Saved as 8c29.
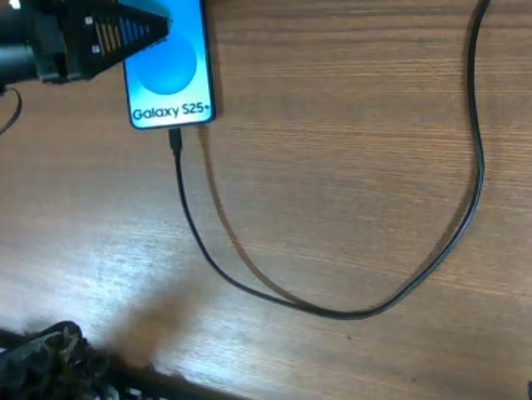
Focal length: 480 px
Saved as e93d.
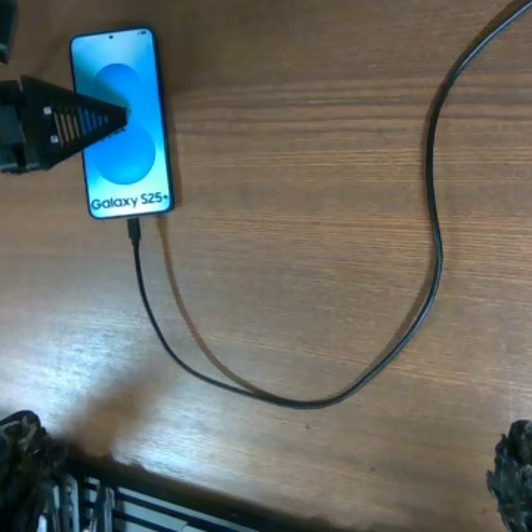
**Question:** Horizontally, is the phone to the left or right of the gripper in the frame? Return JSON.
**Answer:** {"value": "left"}

